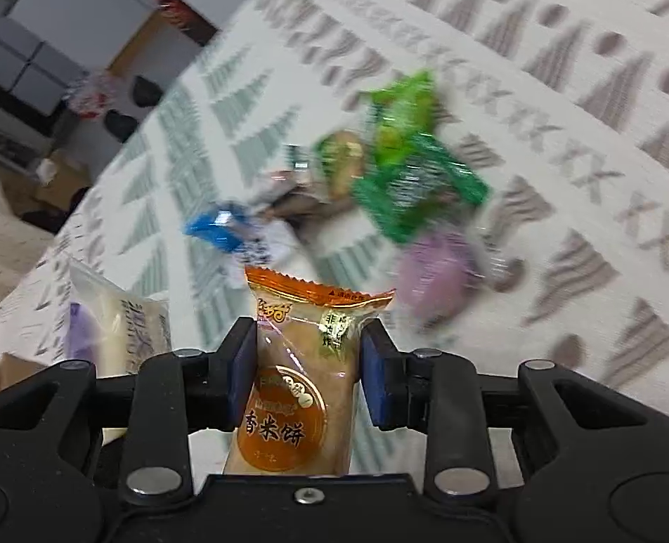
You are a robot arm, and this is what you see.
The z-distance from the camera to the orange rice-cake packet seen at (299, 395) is 13.1 cm.
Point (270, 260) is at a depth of 29.8 cm.
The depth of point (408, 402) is 10.0 cm.
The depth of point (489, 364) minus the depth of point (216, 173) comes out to -23.1 cm.
